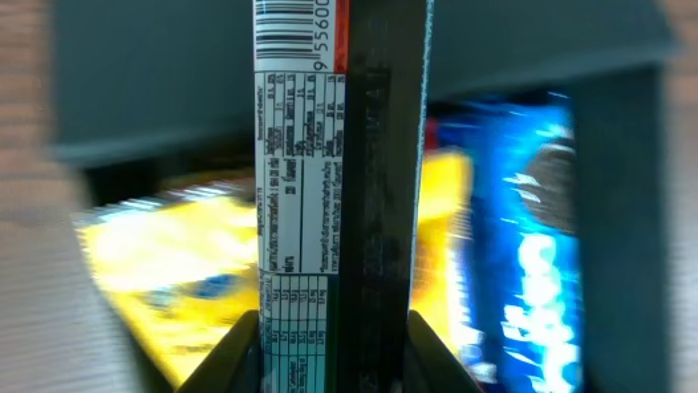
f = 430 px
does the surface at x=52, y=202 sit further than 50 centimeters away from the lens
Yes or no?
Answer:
No
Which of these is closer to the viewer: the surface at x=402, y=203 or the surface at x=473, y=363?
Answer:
The surface at x=402, y=203, it seems.
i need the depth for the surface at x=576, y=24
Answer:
The depth is 14.3 centimeters.
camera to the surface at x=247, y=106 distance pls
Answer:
Its depth is about 13.0 centimeters.
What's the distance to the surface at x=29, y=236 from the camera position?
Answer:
The depth is 19.4 centimeters.
